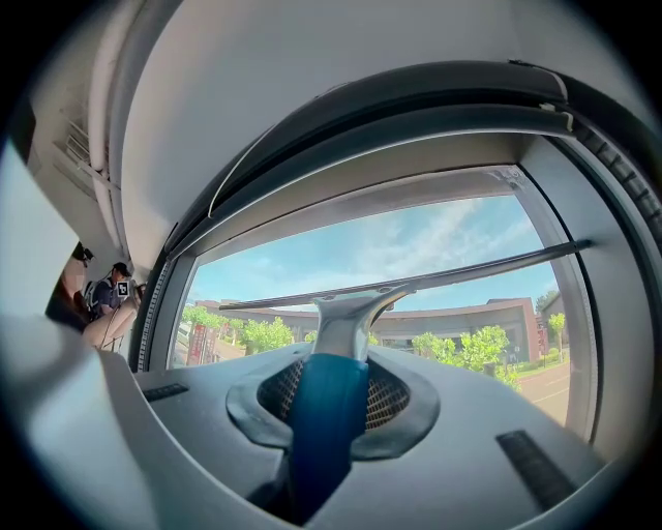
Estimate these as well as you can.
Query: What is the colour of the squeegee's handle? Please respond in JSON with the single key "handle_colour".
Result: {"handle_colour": "blue"}
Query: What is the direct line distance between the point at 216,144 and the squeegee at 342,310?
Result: Approx. 32.0 cm.
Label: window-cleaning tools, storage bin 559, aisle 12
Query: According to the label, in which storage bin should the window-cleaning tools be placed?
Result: Storage bin 559
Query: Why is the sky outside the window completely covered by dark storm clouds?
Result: The sky is not stormy; it is bright blue with thin white clouds.
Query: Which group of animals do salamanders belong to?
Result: Salamanders are amphibians.
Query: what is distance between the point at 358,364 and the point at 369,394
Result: Approx. 2.2 cm.
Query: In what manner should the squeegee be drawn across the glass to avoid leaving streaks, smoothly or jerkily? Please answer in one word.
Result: Smoothly
